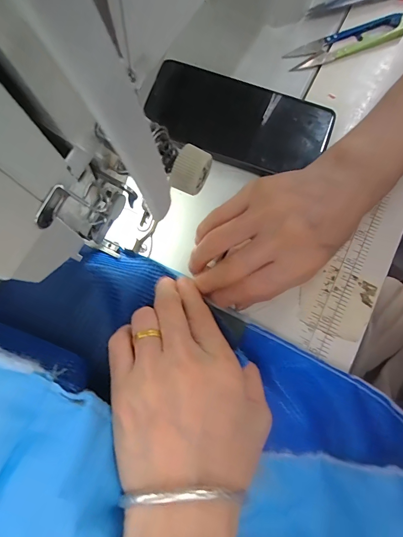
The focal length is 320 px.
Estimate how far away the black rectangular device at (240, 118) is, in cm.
27.9
